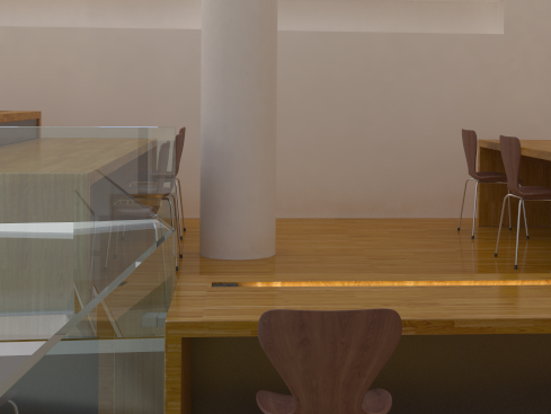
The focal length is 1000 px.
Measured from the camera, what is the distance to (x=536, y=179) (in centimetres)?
695

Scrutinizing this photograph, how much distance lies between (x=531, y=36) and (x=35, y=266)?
191 inches

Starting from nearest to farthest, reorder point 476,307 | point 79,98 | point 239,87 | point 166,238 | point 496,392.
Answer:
point 476,307 < point 166,238 < point 496,392 < point 239,87 < point 79,98

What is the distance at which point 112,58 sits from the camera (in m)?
7.25

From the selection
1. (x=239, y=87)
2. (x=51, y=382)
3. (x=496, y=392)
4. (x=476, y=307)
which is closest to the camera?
(x=51, y=382)

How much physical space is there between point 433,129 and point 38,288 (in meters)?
4.32

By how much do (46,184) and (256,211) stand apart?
6.61 feet

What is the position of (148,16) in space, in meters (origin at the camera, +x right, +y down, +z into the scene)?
(-0.95, -1.43, 7.45)

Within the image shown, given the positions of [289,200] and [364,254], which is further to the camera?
[289,200]

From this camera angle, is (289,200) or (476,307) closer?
(476,307)

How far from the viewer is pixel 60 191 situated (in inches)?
144

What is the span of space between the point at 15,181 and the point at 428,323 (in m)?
1.59

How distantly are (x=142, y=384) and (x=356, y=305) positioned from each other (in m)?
0.70

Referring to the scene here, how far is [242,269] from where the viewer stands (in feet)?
17.2

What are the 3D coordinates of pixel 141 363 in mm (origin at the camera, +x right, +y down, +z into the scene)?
(-394, 459, 3028)

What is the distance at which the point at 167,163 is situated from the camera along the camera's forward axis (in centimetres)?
369

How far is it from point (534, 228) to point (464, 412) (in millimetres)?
3342

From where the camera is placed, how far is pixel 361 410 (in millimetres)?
2770

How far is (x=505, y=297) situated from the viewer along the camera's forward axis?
3328 mm

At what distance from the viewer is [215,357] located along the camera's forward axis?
3.74m

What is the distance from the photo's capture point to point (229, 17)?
5.39m

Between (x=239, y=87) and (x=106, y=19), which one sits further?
(x=106, y=19)

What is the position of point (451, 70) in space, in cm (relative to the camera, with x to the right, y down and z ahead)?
(131, -102, 736)
